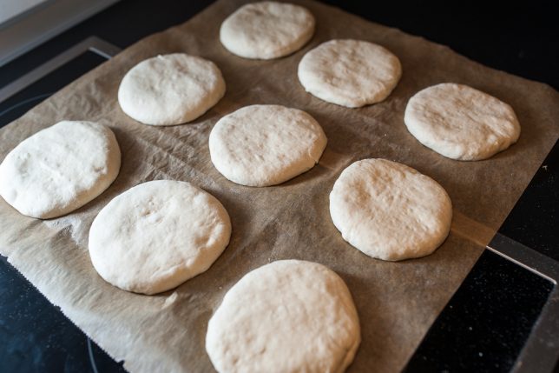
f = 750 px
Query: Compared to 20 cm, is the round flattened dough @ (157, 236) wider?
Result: No
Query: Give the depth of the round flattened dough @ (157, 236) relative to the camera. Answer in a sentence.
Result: The scene depth at the round flattened dough @ (157, 236) is 48.5 cm.
